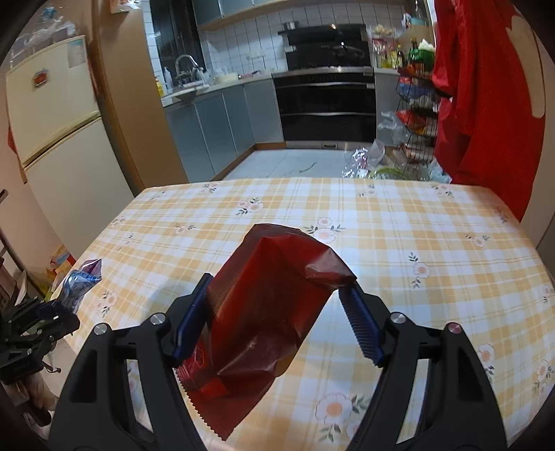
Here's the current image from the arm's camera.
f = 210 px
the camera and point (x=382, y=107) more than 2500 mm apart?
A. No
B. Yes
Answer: A
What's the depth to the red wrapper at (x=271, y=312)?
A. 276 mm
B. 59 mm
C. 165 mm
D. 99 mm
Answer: D
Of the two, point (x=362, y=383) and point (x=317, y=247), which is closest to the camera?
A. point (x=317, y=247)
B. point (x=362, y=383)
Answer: A
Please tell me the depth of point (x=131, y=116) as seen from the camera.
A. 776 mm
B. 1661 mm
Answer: A
